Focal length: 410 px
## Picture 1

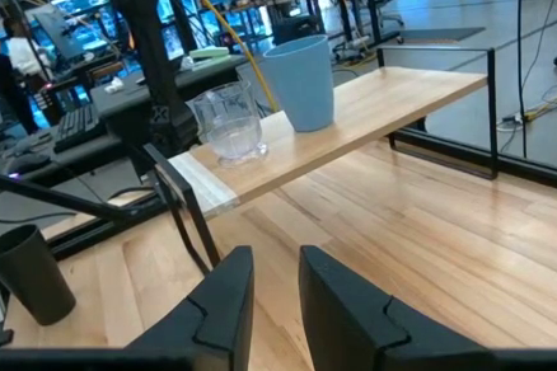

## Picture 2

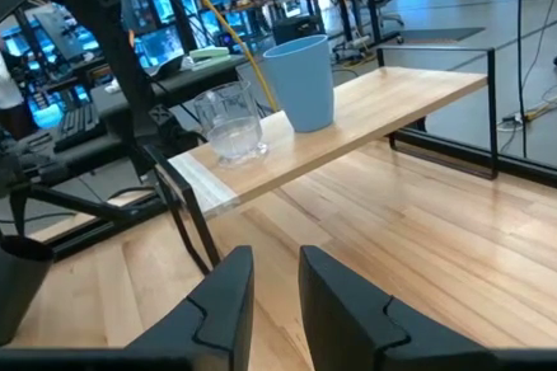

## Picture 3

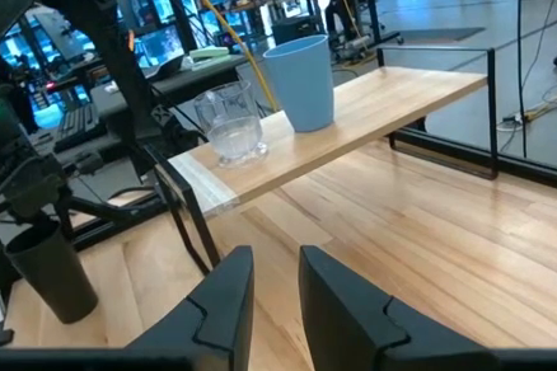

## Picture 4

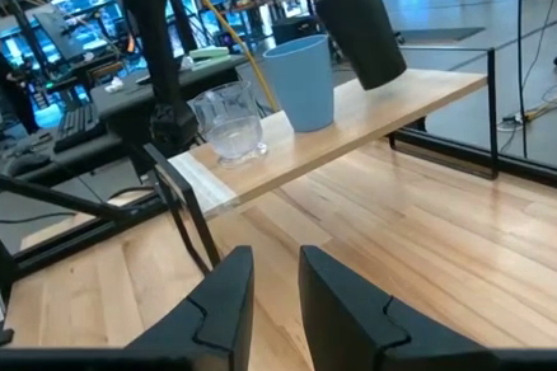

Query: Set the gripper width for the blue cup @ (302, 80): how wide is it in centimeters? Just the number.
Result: 7.5
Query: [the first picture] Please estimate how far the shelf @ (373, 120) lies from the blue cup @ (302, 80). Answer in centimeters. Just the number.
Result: 9.9
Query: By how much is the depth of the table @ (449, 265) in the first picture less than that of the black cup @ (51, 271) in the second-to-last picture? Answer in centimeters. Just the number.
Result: 9.2
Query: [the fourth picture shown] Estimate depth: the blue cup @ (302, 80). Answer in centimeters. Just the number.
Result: 48.7
